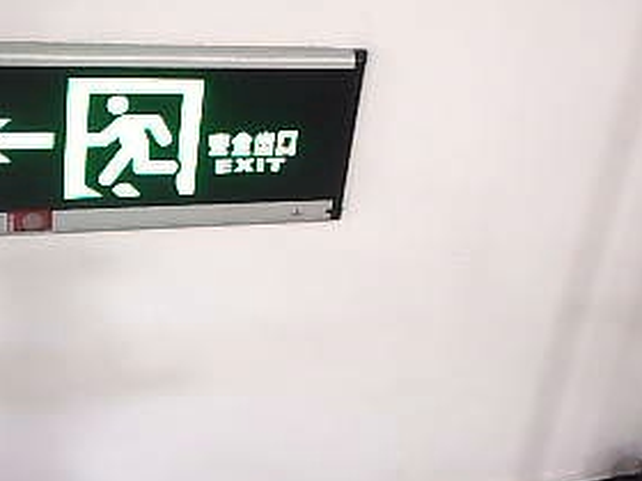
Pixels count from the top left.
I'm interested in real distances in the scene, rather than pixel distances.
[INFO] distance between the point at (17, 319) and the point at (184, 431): 15.8 cm
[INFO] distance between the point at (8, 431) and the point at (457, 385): 32.9 cm
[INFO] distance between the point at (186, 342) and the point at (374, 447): 19.2 cm
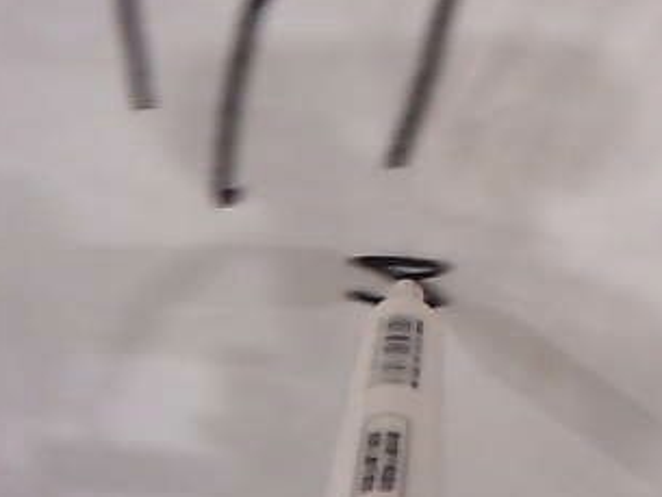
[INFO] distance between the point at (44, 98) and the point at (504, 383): 10.7 cm
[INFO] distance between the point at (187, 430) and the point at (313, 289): 5.7 cm
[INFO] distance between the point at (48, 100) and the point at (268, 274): 5.3 cm
